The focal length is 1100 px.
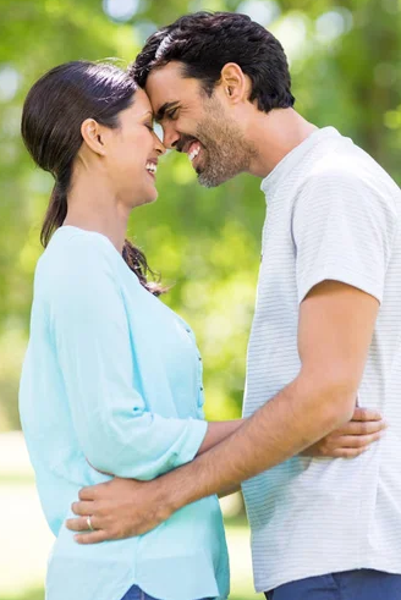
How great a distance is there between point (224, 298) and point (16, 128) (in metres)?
2.59

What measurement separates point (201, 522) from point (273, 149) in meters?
1.00

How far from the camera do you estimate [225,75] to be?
9.58 feet

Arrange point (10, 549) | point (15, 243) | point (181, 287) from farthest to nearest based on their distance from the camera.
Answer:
point (10, 549) > point (15, 243) > point (181, 287)

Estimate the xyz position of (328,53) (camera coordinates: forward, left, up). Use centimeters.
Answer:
(986, -116, 223)

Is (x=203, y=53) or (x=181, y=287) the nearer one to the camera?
(x=203, y=53)

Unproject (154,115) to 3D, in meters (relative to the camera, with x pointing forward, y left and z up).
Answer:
(3.00, 0.13, 0.51)

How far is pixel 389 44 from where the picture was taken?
1039cm

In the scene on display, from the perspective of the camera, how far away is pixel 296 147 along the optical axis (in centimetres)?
279

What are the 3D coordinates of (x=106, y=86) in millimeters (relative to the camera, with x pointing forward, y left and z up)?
(2816, 241, 551)

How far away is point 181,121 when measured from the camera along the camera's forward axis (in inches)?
118

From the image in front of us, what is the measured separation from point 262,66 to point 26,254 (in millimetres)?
8266

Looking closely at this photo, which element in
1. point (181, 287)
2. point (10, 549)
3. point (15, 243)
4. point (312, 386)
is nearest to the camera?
point (312, 386)

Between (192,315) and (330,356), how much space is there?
27.6 feet

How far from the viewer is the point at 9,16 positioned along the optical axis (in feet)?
23.4

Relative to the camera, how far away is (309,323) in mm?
2330

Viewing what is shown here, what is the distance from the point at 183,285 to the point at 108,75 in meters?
7.53

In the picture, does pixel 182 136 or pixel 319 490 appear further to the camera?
pixel 182 136

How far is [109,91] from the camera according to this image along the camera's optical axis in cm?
281

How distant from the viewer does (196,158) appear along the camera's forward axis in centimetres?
306

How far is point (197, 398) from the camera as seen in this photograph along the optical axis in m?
2.69

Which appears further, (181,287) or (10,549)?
(10,549)

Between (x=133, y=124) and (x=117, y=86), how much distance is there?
11 cm
